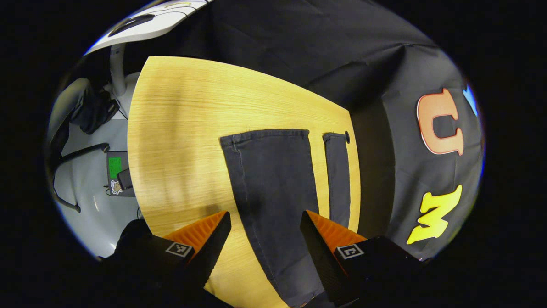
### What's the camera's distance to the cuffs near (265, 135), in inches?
Maybe 8.8 inches.

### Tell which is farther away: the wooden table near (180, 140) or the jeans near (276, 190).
The jeans is further away.

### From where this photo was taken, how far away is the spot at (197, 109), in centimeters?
The spot at (197, 109) sits about 15.6 centimeters away.

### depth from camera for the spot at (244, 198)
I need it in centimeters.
It's roughly 18.3 centimeters from the lens.

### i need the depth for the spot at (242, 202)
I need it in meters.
Somewhere near 0.180 meters.

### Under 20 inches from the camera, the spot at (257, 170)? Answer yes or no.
Yes.

